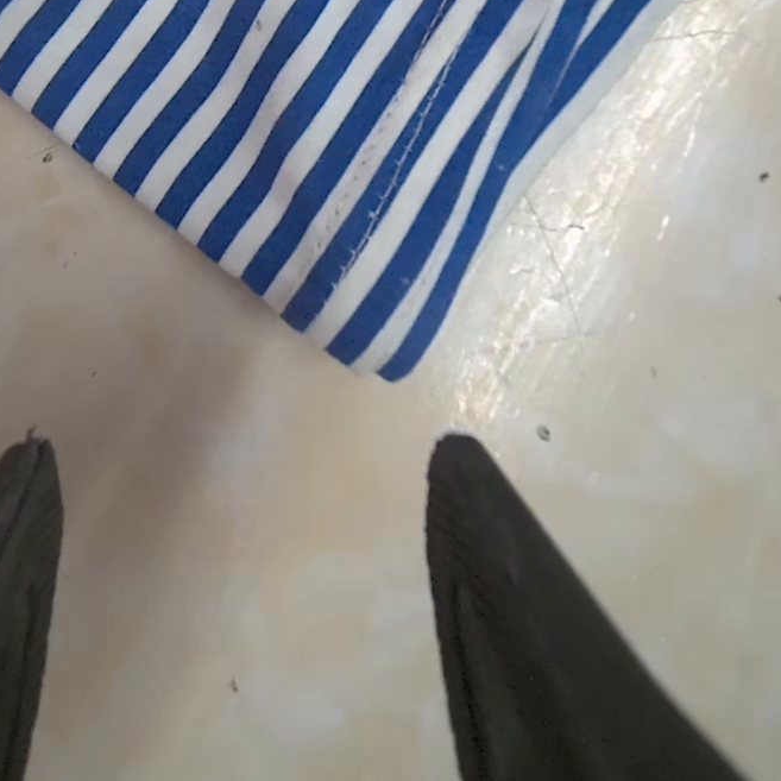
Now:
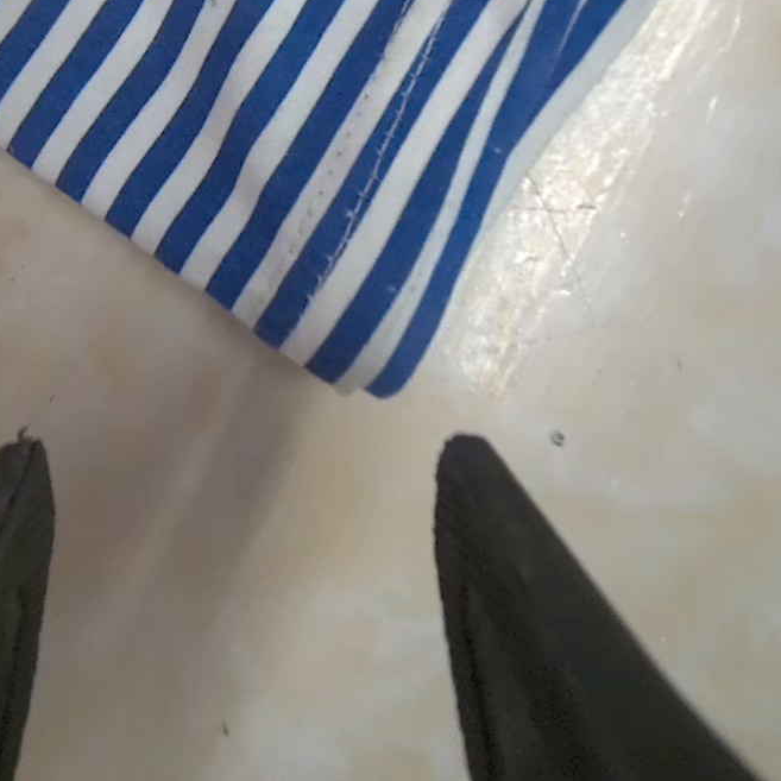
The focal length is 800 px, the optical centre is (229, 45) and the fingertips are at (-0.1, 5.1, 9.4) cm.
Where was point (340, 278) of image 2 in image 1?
[361, 270]
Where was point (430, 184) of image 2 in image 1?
[442, 194]
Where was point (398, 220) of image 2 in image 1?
[413, 223]
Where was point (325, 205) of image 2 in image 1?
[350, 206]
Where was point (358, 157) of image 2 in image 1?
[380, 166]
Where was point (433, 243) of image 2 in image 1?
[442, 245]
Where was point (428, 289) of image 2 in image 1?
[436, 285]
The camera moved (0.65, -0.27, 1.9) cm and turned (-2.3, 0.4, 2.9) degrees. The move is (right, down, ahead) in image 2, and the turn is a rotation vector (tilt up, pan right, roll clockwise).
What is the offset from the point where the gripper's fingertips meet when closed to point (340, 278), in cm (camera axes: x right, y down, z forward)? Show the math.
Match in image 1: (361, 270)
Lens distortion: small
Without the rotation = (361, 270) rotated by (2.3, -0.4, -2.9) degrees = (364, 229)
Shift in y = 229 - 278 = -49 px
Pixels from centre = 229 - 45 = 184 px
Depth = (focal length × move down - pixels from centre × move ahead) / shift = (800 × (-0.27) - 184 × 1.9) / (-49) = (-216 - 349.6) / (-49) = -565.6 / (-49) = 11.5 cm
Right of the camera ≈ 1.6 cm
Down from the camera ≈ 3.2 cm
Offset = (right, down, depth) - fingertips = (1.6, 3.2, 11.5) - (-0.1, 5.1, 9.4) = (1.7, -1.9, 2.1) cm
Would the fingertips close on that exact spot? no
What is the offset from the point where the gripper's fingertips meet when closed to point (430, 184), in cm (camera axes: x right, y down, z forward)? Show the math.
Match in image 1: (442, 194)
Lens distortion: small, but non-square pixels can throw off triangulation
Depth ≈ 12.4 cm
Right of the camera ≈ 3.1 cm
Down from the camera ≈ 2.0 cm
Offset = (right, down, depth) - fingertips = (3.1, 2.0, 12.4) - (-0.1, 5.1, 9.4) = (3.2, -3.1, 3.0) cm
Would the fingertips close on that exact spot? no
